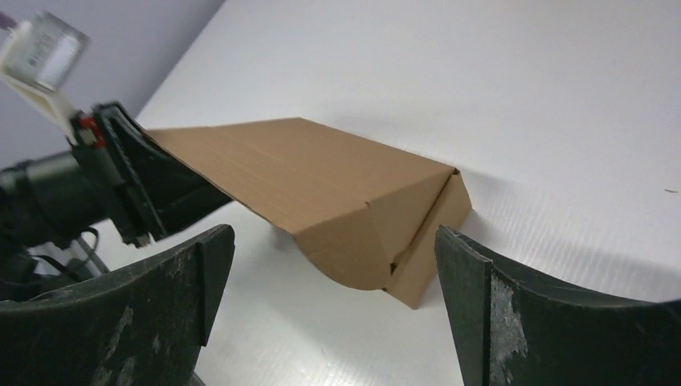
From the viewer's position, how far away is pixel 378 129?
353 mm

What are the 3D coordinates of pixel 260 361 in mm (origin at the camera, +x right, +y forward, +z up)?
(-73, 295, -144)

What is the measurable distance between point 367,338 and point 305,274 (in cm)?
8.3

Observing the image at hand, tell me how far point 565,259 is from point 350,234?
15.7cm

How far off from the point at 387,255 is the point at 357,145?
104mm

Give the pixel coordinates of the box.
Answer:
[337, 194]

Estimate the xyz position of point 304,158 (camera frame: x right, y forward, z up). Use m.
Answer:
(-0.028, 0.230, 0.022)

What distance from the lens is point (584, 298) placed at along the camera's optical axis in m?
0.070

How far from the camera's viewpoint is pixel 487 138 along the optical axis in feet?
0.957

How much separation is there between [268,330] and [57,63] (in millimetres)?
245

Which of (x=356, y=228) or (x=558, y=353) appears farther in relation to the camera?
(x=356, y=228)

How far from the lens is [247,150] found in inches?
9.34

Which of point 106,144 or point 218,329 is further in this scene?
point 218,329

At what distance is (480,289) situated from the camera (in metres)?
0.098

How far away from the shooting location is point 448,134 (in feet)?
1.021

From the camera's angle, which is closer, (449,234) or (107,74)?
(449,234)

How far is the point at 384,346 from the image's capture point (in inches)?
9.97

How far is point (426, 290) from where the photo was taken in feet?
0.844
